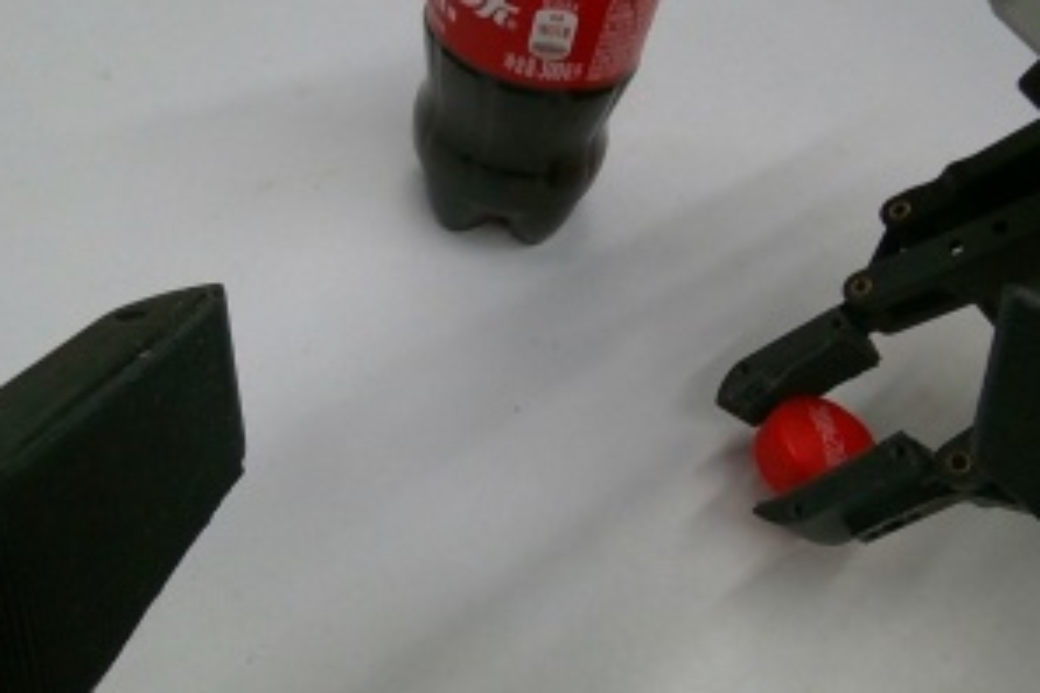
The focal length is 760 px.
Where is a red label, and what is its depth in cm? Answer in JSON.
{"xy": [537, 22], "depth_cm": 19.0}
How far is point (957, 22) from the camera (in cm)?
42.8
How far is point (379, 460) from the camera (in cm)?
19.4
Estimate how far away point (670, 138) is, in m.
0.302
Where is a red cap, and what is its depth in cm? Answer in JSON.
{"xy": [810, 435], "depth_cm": 19.3}
